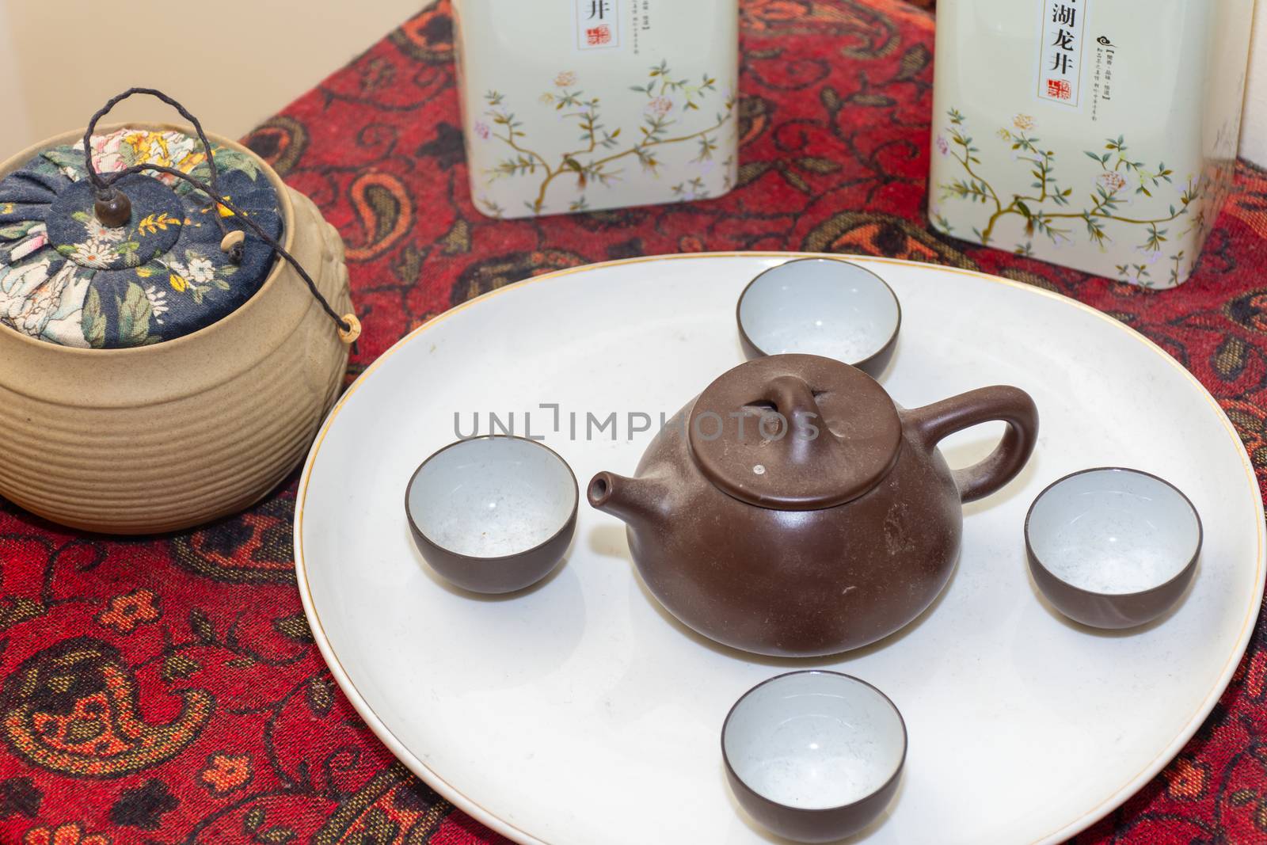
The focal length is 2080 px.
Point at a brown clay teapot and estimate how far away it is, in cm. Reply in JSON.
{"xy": [808, 503], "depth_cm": 67.8}
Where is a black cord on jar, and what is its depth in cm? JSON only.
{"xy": [215, 199], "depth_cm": 78.4}
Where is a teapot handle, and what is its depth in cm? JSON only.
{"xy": [975, 416], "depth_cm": 70.3}
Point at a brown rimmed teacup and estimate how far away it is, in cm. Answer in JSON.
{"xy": [1112, 546], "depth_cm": 75.2}
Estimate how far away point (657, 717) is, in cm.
71.9
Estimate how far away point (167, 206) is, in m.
0.789
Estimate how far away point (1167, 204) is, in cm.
87.9
